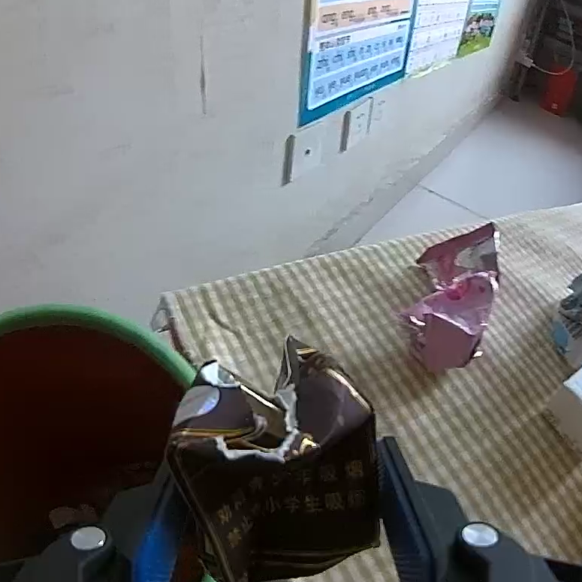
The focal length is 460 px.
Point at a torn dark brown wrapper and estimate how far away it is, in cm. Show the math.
Position in the image: (274, 476)
Endpoints: (183, 493), (375, 432)
Apparent size = √((375 - 183)² + (493 - 432)²) = 201 px
Physical size ≈ 4.6 cm
Depth = focal length · physical size / apparent size = 460 · 4.6 / 201 = 10.5 cm
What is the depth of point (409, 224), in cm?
116.7
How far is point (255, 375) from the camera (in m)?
0.310
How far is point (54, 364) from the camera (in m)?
0.305
